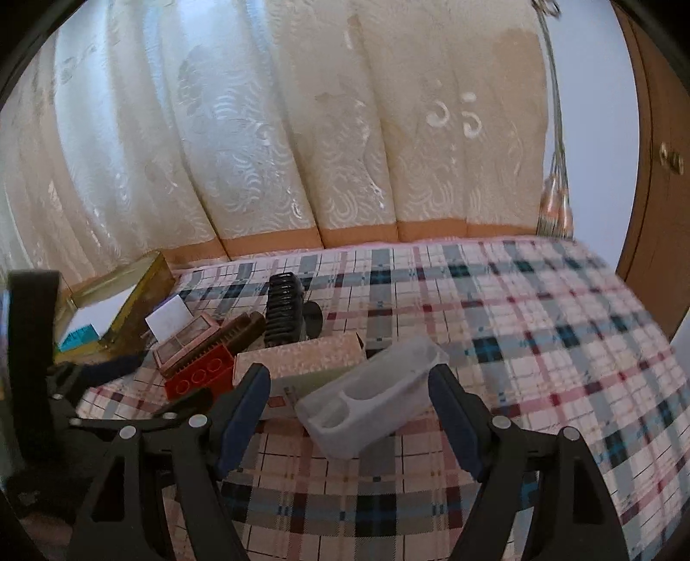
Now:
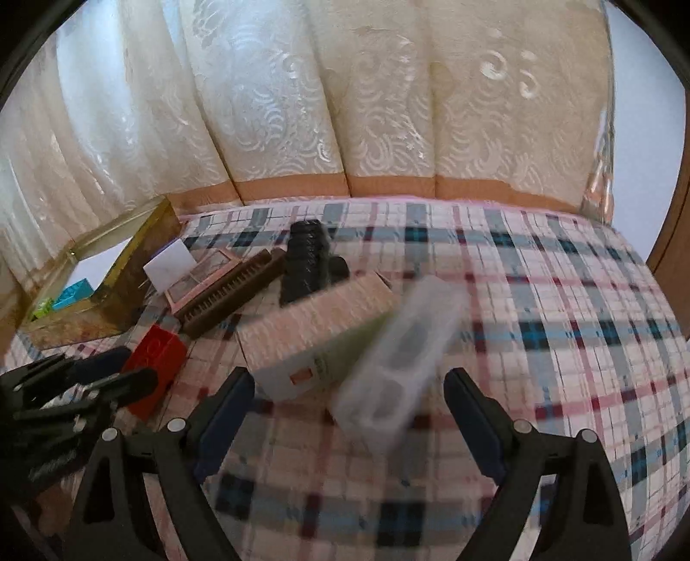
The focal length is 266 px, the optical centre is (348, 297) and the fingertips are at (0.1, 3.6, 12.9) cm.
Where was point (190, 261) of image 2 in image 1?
[185, 314]
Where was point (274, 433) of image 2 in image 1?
[265, 446]
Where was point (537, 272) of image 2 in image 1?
[491, 295]
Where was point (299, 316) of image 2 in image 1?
[281, 355]
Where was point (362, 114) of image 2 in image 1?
[328, 173]
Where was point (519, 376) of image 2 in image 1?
[474, 385]
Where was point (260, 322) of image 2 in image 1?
[252, 351]
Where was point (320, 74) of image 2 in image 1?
[289, 140]
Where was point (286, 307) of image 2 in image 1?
[270, 346]
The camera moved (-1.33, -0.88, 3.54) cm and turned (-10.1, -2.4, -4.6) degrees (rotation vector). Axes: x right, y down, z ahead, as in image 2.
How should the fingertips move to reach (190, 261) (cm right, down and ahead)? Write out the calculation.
Match in image 1: (185, 314)
Lens distortion: too large to triangulate
Depth by eye: about 21.3 cm
Right of the camera: about -14.6 cm
Down from the camera: about -3.3 cm
Offset = (right, down, depth) - fingertips = (-14.6, -3.3, 21.3) - (0.1, 3.6, 12.9) = (-14.7, -6.9, 8.4) cm
Between the fingers? no
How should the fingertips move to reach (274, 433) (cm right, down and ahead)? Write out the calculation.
Match in image 1: (265, 446)
Lens distortion: too large to triangulate
Depth by eye: about 12.4 cm
Right of the camera: about -3.9 cm
Down from the camera: about 7.3 cm
Offset = (right, down, depth) - fingertips = (-3.9, 7.3, 12.4) - (0.1, 3.6, 12.9) = (-4.0, 3.7, -0.5) cm
Between the fingers? no
